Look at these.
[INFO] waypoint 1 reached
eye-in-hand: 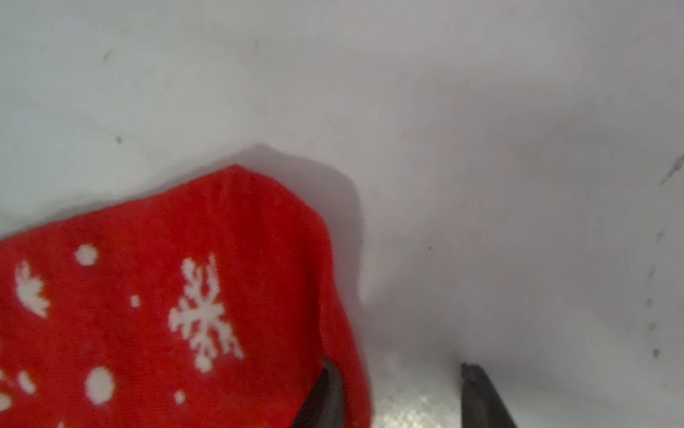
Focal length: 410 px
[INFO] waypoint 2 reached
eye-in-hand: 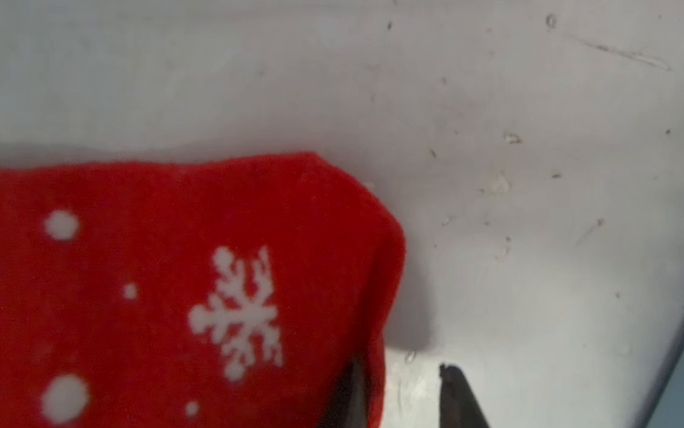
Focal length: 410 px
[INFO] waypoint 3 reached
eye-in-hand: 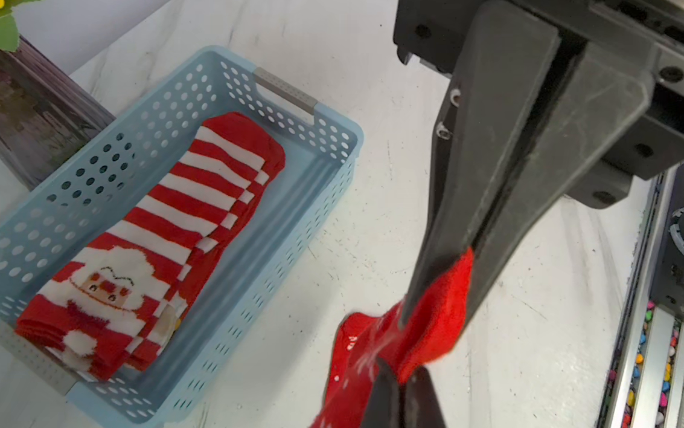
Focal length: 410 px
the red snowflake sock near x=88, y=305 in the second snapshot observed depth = 3.3in
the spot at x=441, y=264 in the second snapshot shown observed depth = 3.9in
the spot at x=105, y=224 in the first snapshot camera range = 4.3in
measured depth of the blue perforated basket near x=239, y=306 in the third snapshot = 14.1in
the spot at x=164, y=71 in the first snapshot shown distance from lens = 3.9in
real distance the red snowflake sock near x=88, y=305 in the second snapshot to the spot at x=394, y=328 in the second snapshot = 2.4in
